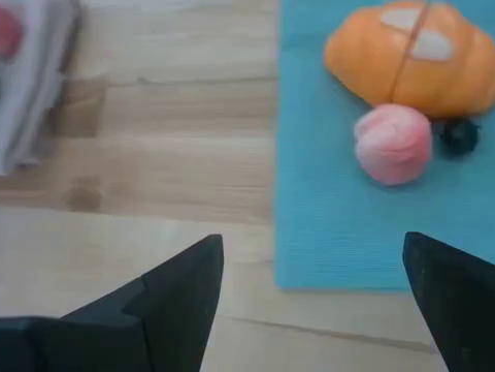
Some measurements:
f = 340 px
fingertip approach distance the orange fruit near [417, 57]: 0.033 m.
required lateral move for the orange fruit near [417, 57]: Right.
the orange fruit near [417, 57] vertical offset from gripper line, gripper frame: 0.058 m up.
